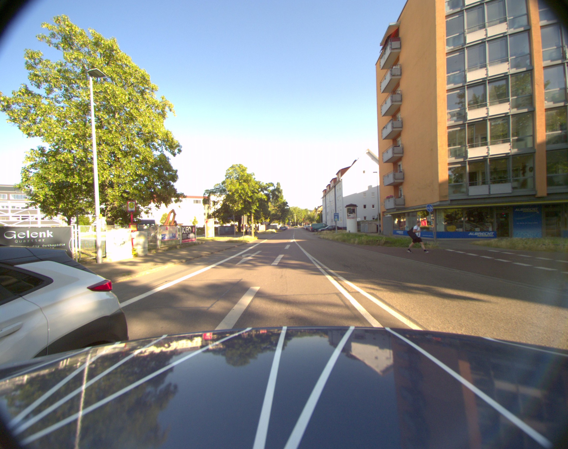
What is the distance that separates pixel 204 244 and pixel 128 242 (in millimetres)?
8495

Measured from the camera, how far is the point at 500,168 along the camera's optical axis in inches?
588

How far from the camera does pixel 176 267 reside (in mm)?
9286

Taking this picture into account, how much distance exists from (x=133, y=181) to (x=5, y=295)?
14173 mm

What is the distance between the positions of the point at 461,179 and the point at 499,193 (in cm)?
281

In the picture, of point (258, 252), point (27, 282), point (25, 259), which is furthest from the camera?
point (258, 252)

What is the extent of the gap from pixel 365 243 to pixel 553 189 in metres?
12.2

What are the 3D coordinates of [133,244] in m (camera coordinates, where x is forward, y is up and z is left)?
(11.08, -1.01, 8.42)

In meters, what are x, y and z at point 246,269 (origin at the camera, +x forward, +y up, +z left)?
(8.06, -1.74, 1.56)

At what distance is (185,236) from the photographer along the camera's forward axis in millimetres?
16695

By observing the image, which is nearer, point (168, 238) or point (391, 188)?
point (168, 238)

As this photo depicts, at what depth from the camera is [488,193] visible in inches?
556

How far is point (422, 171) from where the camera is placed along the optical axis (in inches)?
715

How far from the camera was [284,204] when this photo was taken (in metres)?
65.9

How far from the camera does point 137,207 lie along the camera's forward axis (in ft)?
39.0

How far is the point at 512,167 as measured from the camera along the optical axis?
14743 mm

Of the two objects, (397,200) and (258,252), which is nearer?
(258,252)

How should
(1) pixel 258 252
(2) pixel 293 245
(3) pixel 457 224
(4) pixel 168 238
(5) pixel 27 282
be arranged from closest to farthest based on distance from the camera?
(5) pixel 27 282 → (1) pixel 258 252 → (4) pixel 168 238 → (2) pixel 293 245 → (3) pixel 457 224

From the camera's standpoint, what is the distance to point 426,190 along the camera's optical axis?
1757 cm

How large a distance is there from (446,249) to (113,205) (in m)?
21.5

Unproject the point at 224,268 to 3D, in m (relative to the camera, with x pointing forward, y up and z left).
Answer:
(8.51, -1.79, 2.58)

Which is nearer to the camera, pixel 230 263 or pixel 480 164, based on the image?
pixel 230 263

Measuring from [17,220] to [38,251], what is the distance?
94.0 meters
